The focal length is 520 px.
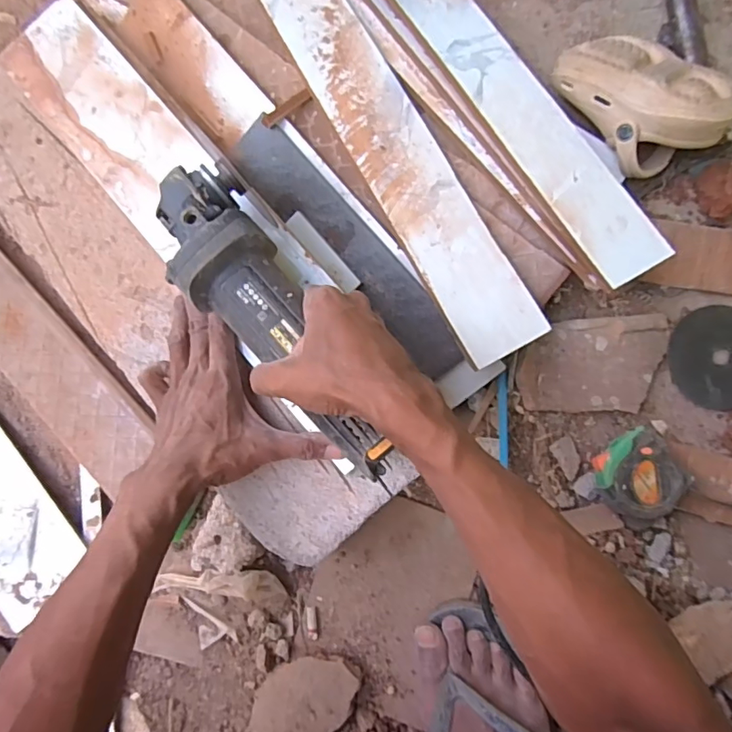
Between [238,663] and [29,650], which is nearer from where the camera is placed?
[29,650]

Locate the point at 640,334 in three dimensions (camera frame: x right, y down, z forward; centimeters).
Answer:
(25.9, -3.0, 49.6)

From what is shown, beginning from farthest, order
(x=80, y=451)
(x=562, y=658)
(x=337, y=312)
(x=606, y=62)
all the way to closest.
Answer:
(x=80, y=451) > (x=606, y=62) > (x=337, y=312) > (x=562, y=658)

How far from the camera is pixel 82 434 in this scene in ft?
1.70

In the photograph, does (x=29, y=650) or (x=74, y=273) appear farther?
(x=74, y=273)

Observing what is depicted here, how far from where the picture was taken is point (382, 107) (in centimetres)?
47.5

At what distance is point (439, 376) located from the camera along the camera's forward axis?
50.6 cm

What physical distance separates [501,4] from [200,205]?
0.40 m

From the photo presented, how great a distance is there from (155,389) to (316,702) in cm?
33.7

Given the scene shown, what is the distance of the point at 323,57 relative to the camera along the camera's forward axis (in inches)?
18.81

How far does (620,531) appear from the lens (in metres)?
0.50

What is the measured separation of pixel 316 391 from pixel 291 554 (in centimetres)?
18.4

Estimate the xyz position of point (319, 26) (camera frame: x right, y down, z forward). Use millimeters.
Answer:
(-44, -321, 484)

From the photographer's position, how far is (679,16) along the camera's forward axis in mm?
479

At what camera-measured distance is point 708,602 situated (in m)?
0.49

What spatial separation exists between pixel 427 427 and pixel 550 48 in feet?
1.46

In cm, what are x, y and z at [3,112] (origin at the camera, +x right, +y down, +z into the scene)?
(-33.9, -23.7, 46.8)

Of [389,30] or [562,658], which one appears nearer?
[562,658]

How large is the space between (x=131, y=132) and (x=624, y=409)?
0.52 metres

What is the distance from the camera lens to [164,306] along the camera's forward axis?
451 mm

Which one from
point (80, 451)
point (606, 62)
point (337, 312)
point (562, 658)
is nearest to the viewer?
point (562, 658)

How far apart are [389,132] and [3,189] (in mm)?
359

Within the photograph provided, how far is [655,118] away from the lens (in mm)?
439
